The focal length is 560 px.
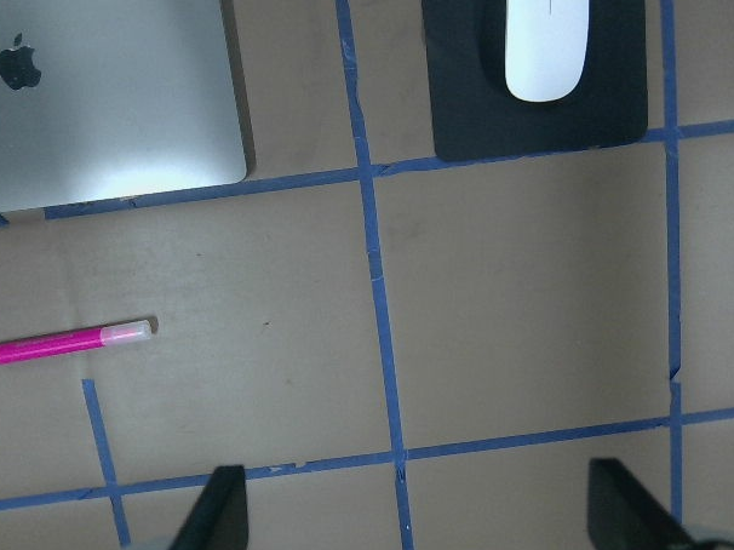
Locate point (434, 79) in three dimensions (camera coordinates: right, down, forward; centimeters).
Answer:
(5.0, -14.7, 42.1)

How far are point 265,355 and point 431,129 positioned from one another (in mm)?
224

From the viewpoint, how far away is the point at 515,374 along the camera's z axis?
1.542ft

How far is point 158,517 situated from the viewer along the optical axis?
49.2 centimetres

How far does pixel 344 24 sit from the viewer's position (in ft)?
1.354

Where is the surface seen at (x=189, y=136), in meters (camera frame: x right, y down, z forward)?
(-0.132, -0.103, 0.421)

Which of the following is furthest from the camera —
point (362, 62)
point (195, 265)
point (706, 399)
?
point (706, 399)

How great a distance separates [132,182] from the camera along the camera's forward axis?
0.427m

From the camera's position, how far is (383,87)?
0.422 metres

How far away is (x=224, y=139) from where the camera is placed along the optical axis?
1.382ft

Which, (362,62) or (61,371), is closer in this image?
(362,62)

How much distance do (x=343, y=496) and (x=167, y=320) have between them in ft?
0.695

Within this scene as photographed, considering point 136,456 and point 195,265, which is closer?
point 195,265

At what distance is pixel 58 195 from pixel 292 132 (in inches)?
7.22

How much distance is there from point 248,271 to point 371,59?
18.8cm

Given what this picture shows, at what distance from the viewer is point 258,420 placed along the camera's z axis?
475mm

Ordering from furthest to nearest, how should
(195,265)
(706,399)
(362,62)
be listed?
(706,399) > (195,265) > (362,62)

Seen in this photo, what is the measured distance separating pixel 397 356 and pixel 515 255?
12.6 centimetres

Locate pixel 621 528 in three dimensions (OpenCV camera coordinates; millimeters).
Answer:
(57, 57, 125)

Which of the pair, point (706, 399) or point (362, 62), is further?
point (706, 399)

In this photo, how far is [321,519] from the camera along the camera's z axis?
0.494 metres

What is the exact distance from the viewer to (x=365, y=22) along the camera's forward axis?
0.413 m

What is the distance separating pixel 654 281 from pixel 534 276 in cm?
9.8
